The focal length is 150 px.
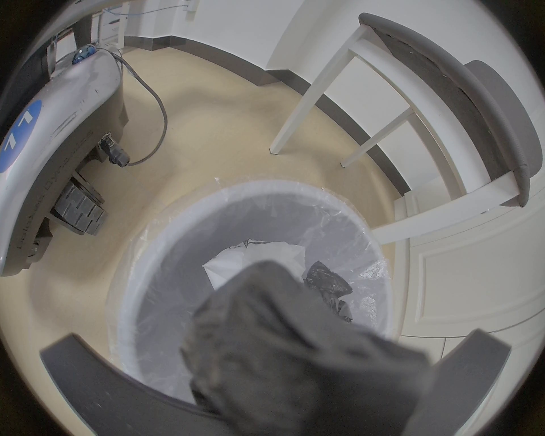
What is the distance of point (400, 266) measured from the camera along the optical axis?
1.762 ft

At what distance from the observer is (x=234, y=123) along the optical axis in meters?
0.43

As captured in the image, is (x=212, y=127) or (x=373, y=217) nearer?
(x=212, y=127)

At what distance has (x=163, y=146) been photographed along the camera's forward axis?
12.06 inches

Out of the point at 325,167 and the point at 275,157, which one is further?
the point at 325,167

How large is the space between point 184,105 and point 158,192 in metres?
0.34

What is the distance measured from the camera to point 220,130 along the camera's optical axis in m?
0.40

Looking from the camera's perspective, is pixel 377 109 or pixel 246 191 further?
pixel 377 109

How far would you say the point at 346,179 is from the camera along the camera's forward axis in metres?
0.60

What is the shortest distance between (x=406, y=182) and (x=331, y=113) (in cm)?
71.7

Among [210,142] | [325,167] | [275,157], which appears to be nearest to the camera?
[210,142]

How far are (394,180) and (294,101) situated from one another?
0.86m

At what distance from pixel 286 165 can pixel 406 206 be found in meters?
0.77

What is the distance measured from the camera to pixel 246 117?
471mm

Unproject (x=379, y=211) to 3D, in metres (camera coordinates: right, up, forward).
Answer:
(0.559, 0.040, 0.665)

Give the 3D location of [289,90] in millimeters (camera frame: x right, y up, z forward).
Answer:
(95, 741, 686)

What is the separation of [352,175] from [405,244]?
1.442 feet

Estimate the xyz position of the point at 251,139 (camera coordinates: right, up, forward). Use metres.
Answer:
(-0.070, 0.257, 0.441)

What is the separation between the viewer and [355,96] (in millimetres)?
626

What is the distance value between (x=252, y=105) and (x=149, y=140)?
42.0cm

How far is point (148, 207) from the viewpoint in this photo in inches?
9.98

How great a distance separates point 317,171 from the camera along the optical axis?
52.7 cm

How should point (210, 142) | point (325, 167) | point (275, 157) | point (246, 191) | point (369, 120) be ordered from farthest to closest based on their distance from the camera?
point (369, 120), point (325, 167), point (275, 157), point (210, 142), point (246, 191)
